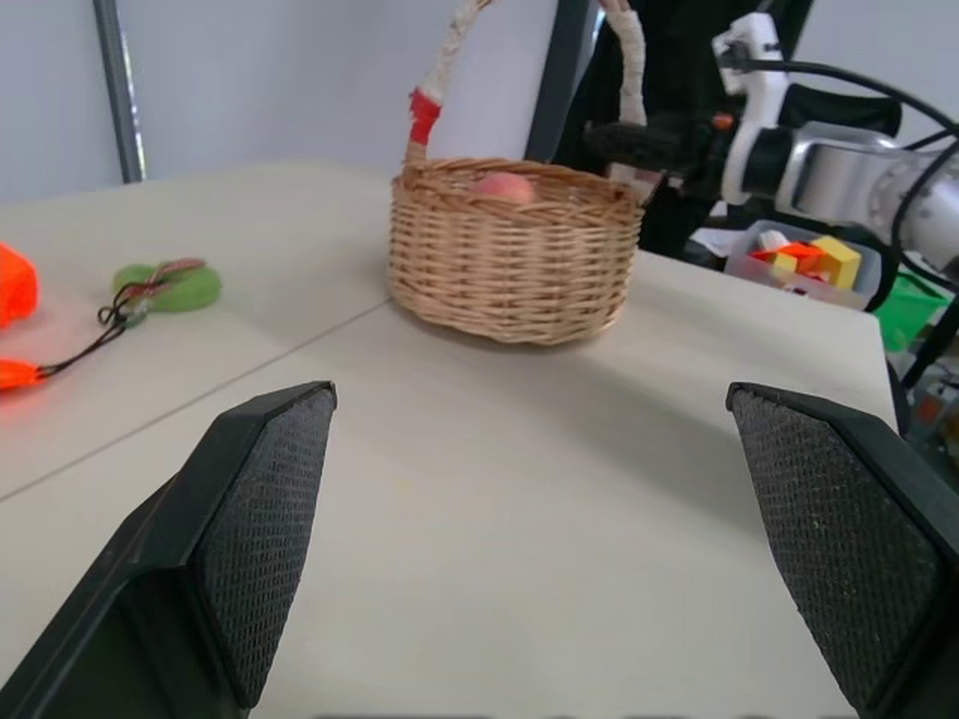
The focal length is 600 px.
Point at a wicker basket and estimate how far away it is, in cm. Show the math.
Pixel: (498, 268)
Edges: (408, 153), (638, 201)
Size in the image = √((638 − 408)² + (201 − 153)²) = 235 px
Real size ≈ 17.0 cm
Distance from the camera = focal length × real size / size in the image = 600 × 17.0 / 235 = 43.4 cm
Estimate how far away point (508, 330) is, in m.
0.413
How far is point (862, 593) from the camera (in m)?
0.069
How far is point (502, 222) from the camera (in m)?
0.384
